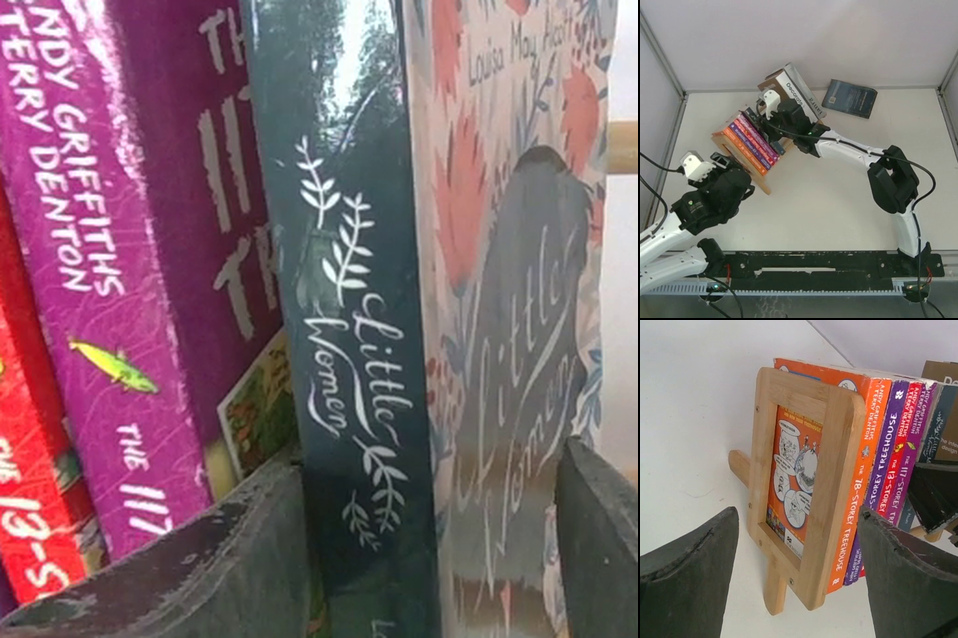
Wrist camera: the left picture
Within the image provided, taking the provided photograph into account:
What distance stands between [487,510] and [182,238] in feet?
0.23

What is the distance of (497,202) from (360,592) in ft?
0.22

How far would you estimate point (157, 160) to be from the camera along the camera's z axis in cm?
10.4

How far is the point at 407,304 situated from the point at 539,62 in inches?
2.80

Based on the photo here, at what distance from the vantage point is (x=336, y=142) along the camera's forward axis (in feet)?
0.33

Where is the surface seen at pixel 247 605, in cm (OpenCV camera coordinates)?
(-0.8, 3.3, 9.4)

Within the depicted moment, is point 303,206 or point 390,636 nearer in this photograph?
point 303,206

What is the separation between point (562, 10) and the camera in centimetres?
16.3

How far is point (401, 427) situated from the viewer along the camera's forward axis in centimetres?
11.2

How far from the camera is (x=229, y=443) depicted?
12.1 centimetres

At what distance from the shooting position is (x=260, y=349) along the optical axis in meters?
0.13

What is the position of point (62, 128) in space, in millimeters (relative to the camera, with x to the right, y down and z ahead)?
(-30, -23, 103)

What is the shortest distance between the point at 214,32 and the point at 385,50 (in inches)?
1.05

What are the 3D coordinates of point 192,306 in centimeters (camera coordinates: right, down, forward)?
(-1.6, -0.1, 11.2)

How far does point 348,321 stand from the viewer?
0.11 meters

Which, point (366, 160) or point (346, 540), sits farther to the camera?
point (346, 540)

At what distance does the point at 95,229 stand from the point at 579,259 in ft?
0.43

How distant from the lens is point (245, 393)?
12.4 centimetres

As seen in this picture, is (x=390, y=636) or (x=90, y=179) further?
(x=390, y=636)

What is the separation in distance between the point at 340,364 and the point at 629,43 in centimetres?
33.4

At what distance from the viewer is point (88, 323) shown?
0.11 metres
